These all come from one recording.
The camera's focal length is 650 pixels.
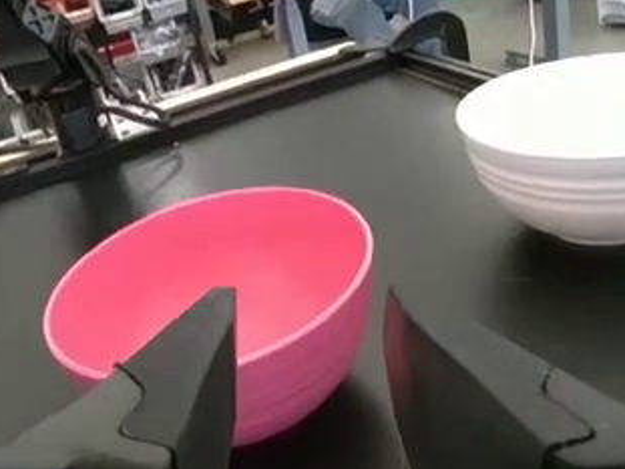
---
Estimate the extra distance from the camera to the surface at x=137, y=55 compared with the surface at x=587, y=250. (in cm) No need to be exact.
approx. 173 cm
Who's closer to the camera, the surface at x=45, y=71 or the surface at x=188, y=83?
the surface at x=45, y=71
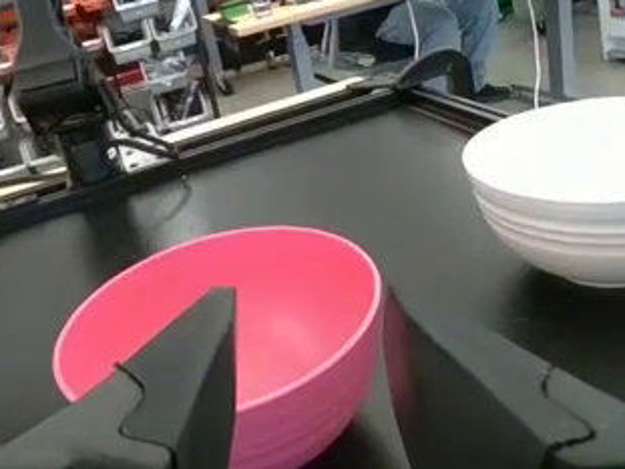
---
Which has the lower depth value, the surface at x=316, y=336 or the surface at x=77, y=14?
the surface at x=316, y=336
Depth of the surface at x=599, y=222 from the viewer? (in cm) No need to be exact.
approx. 32 cm
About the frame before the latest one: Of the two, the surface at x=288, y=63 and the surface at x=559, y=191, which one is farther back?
the surface at x=288, y=63
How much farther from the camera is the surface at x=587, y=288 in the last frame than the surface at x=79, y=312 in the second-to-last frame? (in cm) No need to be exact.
8 cm
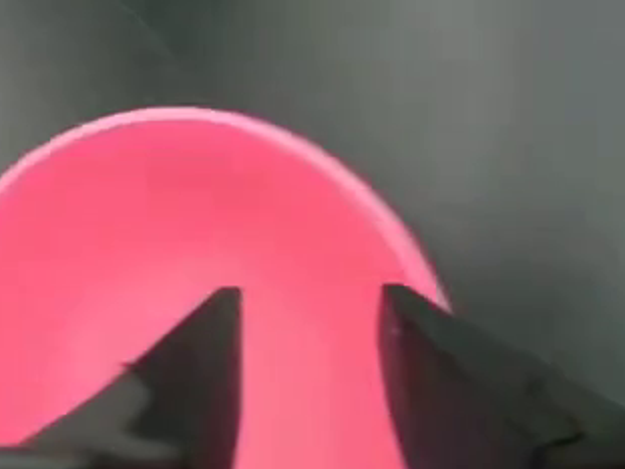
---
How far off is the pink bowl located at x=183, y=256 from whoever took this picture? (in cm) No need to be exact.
approx. 20 cm
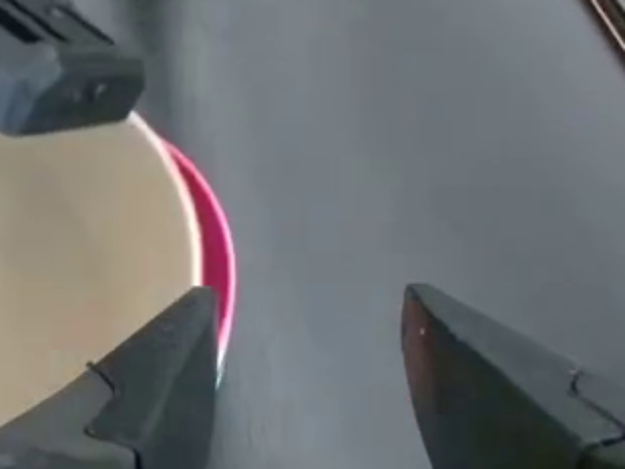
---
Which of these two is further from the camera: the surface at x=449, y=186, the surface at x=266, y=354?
the surface at x=449, y=186
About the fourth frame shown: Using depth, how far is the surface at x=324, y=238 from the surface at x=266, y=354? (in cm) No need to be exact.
approx. 9 cm
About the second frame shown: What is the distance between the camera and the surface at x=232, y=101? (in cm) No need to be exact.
approx. 346 cm
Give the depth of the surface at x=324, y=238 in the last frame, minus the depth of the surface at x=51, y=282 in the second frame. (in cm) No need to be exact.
-8 cm
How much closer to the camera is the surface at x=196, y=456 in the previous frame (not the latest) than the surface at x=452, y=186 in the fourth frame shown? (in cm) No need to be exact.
41 cm
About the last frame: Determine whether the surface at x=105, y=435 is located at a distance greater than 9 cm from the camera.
nope
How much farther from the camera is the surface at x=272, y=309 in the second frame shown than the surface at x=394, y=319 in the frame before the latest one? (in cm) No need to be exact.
26 cm
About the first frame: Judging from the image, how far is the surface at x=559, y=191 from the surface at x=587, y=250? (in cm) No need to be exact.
approx. 6 cm
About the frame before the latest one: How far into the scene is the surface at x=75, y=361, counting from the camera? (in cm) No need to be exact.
approx. 21 cm
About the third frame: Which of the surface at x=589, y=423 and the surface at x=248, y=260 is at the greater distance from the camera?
the surface at x=248, y=260
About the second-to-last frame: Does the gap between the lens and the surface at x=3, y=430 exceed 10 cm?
yep
